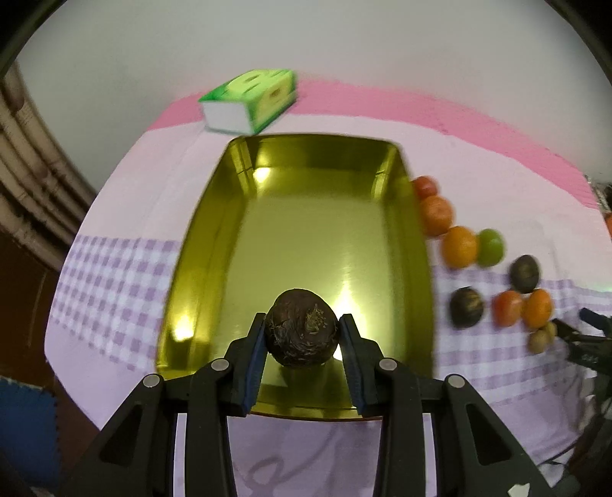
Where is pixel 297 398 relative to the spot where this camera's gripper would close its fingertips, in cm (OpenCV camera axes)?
(-0.5, 6.5, 1.9)

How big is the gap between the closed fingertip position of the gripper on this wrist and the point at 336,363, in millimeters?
57

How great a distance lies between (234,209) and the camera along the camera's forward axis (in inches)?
8.90

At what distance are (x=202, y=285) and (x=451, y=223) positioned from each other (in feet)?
0.749

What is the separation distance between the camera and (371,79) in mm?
352

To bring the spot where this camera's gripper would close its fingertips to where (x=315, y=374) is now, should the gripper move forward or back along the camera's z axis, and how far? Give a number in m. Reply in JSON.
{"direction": "forward", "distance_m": 0.028}

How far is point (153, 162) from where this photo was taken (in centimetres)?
28.6

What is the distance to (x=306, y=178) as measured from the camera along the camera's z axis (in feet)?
0.793

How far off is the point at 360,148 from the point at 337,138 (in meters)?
0.025

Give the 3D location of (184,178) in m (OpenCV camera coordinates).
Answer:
(-0.153, -0.104, 0.259)

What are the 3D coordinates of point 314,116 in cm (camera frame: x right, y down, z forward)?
(1.5, -22.0, 31.2)

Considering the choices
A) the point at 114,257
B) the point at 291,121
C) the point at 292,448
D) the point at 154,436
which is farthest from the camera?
the point at 291,121

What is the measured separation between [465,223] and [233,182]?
0.842ft

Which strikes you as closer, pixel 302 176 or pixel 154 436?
pixel 154 436

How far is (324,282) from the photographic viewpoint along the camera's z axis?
0.190m

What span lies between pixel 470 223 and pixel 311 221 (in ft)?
0.587

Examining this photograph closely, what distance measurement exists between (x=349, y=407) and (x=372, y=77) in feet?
1.699

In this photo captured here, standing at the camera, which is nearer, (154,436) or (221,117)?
(154,436)

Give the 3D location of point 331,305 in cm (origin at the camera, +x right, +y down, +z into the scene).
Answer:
(2.1, 3.5, 18.1)

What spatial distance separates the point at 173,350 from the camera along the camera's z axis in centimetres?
13.4

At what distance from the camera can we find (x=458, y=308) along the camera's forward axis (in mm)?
160

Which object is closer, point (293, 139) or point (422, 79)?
point (293, 139)

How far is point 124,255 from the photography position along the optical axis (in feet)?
0.697

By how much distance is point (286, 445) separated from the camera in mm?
133

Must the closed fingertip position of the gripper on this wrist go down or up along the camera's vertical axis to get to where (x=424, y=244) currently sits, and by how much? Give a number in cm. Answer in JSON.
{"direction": "up", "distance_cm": 4.6}

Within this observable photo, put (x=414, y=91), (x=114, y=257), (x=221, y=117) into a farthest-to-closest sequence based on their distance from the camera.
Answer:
(x=414, y=91)
(x=221, y=117)
(x=114, y=257)

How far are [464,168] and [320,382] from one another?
320 millimetres
